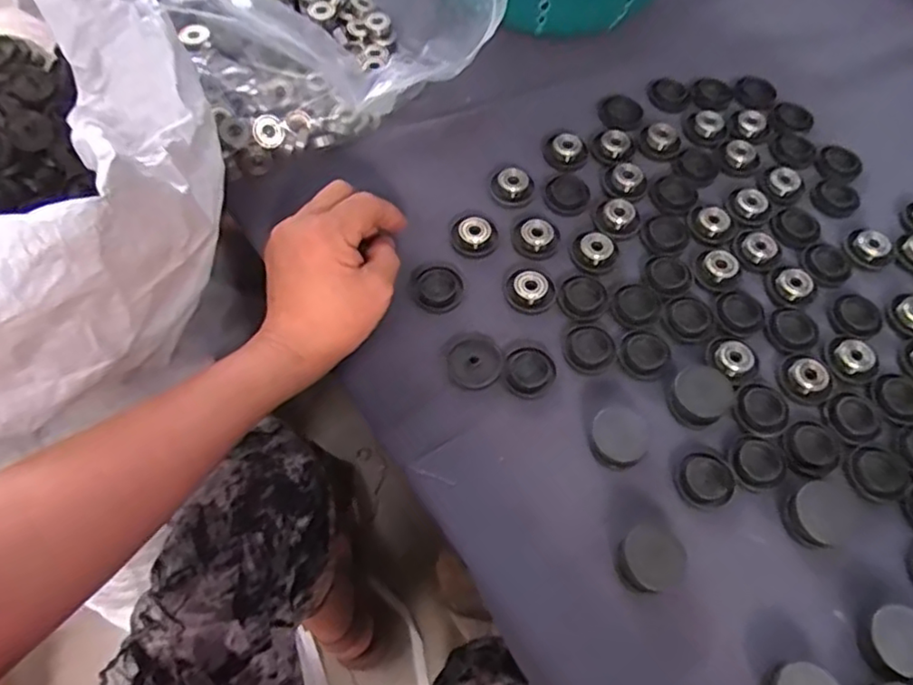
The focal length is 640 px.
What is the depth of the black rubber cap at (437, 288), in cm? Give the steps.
Edges: (412, 288), (462, 288)
True size ≈ 3.3 cm
Size in pixels = 462 − 412 = 50 px
Distance = focal length × true size / size in pixels = 640 × 3.3 / 50 = 42.2 cm
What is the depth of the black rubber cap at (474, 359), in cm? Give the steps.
Edges: (446, 362), (502, 362)
True size ≈ 3.5 cm
Size in pixels = 502 − 446 = 56 px
Distance = focal length × true size / size in pixels = 640 × 3.5 / 56 = 40.0 cm
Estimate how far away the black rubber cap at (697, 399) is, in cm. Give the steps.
Edges: (667, 395), (734, 395)
True size ≈ 3.9 cm
Size in pixels = 734 − 667 = 67 px
Distance = focal length × true size / size in pixels = 640 × 3.9 / 67 = 37.3 cm
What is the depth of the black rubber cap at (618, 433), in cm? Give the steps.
Edges: (619, 405), (619, 468)
True size ≈ 3.6 cm
Size in pixels = 468 − 405 = 63 px
Distance = focal length × true size / size in pixels = 640 × 3.6 / 63 = 36.6 cm
